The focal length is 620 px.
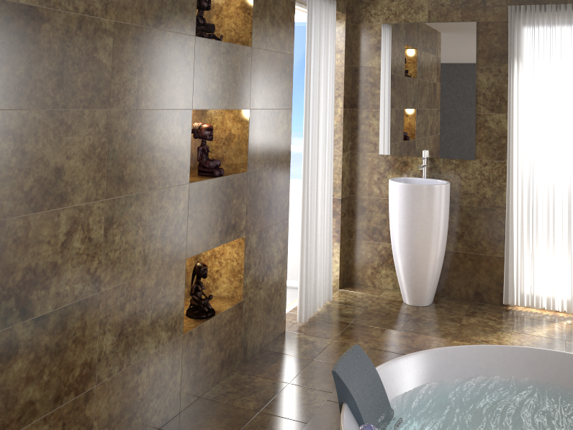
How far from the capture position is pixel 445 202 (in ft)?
15.3

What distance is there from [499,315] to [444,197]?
90cm

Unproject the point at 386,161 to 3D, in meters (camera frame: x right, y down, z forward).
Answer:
(0.82, -0.42, 5.09)

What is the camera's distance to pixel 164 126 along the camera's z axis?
2839mm

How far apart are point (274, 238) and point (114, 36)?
190 centimetres

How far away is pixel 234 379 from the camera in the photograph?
3.63 metres

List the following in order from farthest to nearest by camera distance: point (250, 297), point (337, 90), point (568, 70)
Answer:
point (337, 90), point (568, 70), point (250, 297)

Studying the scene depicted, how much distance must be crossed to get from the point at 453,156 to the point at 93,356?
10.4 ft

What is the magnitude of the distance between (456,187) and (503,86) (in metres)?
0.86

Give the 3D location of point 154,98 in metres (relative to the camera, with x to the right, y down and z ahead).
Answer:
(-0.59, -0.51, 2.74)

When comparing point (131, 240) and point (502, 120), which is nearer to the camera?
point (131, 240)

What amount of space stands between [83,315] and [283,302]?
6.14 feet

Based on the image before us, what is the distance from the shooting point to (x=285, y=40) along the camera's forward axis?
387cm

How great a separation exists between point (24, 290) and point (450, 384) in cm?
213

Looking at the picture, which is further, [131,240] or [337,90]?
[337,90]

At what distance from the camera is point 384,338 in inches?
152

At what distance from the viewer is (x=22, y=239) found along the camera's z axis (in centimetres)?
222

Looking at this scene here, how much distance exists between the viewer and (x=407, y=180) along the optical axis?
16.3ft

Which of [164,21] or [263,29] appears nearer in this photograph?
[164,21]

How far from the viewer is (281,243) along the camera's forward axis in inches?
163

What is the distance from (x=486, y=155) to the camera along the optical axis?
475 centimetres

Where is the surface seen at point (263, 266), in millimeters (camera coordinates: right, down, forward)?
(-137, 295, 3926)

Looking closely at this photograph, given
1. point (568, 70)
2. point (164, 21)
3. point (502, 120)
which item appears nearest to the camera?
point (164, 21)
